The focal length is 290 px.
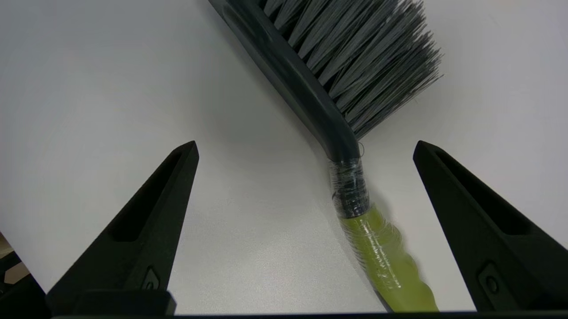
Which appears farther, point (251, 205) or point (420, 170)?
point (251, 205)

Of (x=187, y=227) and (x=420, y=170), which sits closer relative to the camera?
(x=420, y=170)

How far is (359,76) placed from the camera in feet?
0.462

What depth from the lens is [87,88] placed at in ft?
0.543

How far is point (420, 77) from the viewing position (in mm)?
150

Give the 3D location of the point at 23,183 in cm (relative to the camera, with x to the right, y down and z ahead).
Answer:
(-15.4, 1.2, 16.5)

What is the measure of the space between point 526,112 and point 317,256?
0.165 m

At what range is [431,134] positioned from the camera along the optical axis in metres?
0.182

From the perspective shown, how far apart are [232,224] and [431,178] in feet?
0.384

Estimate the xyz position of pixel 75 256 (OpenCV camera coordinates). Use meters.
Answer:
(-0.128, 0.056, 0.170)

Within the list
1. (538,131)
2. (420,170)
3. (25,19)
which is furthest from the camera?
(538,131)

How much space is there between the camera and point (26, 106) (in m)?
0.163

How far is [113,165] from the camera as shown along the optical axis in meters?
0.169

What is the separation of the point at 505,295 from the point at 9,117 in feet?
0.790

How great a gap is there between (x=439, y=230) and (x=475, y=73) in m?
0.104

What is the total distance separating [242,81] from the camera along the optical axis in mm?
172

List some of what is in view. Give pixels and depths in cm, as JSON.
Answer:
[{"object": "brush", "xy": [345, 186], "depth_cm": 15.2}]

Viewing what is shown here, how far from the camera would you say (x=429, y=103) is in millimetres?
181
